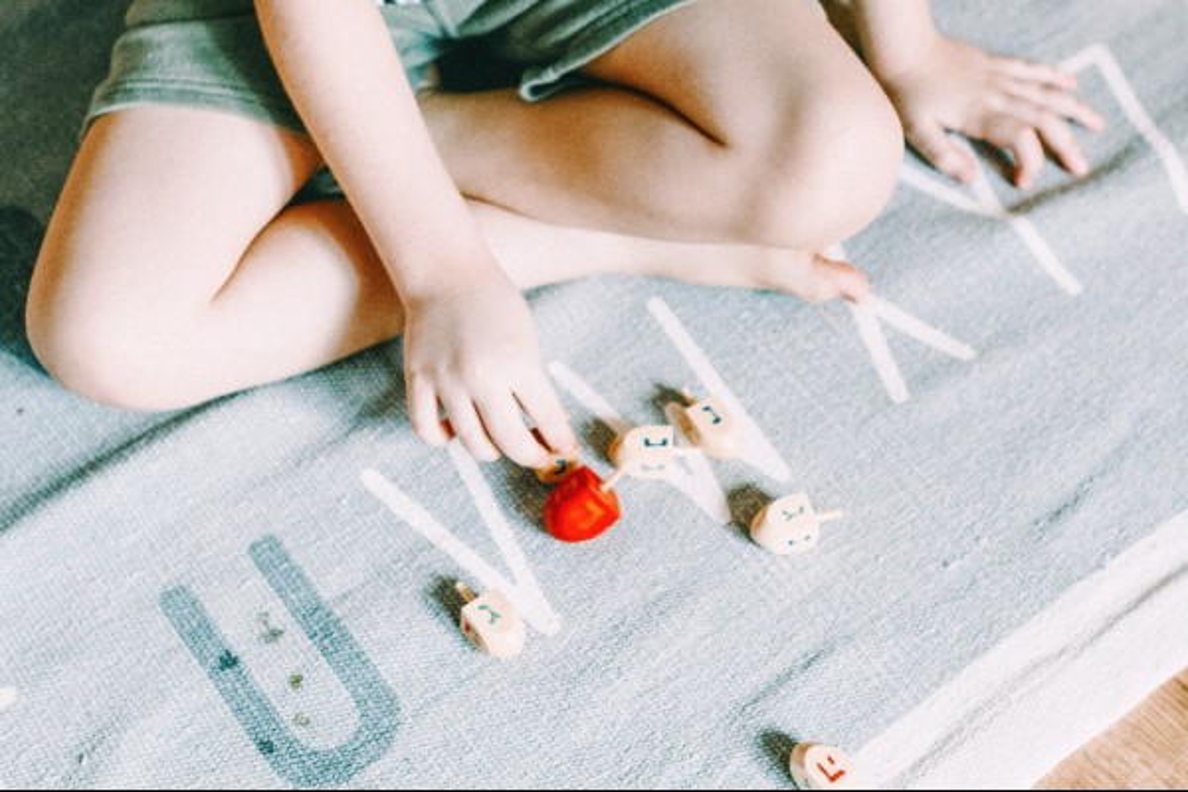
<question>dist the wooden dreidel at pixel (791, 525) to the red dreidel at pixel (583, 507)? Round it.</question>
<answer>Looks like 8 centimetres.</answer>
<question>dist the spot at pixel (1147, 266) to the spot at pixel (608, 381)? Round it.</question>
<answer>Looks like 24 centimetres.</answer>
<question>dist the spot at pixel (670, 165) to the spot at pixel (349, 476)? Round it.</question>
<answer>Looks like 18 centimetres.</answer>
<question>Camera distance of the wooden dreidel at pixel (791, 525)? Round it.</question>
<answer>Roughly 69 centimetres.</answer>
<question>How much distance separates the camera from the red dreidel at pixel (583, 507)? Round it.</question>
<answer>It's 69 centimetres away.</answer>
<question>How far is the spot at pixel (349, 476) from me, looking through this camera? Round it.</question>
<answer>Looks like 72 centimetres.</answer>
